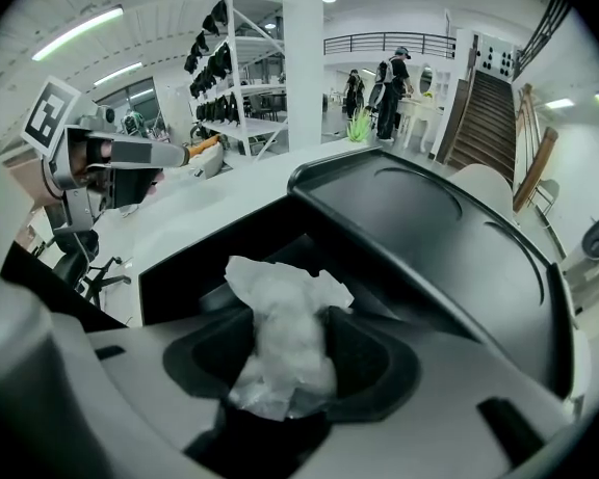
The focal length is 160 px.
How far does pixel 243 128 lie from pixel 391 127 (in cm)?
262.7

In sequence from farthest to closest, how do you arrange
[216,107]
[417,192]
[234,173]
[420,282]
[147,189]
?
[216,107] > [234,173] > [147,189] > [417,192] > [420,282]

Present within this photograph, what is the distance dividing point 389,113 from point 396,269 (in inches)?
130.16

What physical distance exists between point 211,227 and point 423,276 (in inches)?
8.48

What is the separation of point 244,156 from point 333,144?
2.085 metres

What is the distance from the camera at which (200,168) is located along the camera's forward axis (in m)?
1.707

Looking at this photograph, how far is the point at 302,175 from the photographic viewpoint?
0.359ft

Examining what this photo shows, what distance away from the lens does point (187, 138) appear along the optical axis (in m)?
3.486

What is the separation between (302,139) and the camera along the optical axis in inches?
53.47

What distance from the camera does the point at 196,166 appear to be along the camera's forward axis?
5.581ft

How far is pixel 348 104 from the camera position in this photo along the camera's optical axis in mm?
3729

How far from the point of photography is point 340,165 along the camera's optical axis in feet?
0.420

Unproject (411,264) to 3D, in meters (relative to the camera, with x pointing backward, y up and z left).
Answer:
(-0.069, -0.013, -0.055)

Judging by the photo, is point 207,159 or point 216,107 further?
point 207,159

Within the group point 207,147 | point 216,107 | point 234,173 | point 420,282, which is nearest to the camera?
point 420,282

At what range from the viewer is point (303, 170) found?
0.109m

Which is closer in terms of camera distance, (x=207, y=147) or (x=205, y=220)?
(x=205, y=220)

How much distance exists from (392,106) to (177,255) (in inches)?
132.91

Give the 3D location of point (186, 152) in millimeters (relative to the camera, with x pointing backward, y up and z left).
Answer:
(-133, 95, 123)

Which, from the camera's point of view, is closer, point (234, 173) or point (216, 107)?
point (234, 173)

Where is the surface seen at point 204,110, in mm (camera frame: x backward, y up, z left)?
(-1536, 1753, 1285)

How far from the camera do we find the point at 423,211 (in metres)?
0.098

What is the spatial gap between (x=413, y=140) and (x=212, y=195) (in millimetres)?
3764
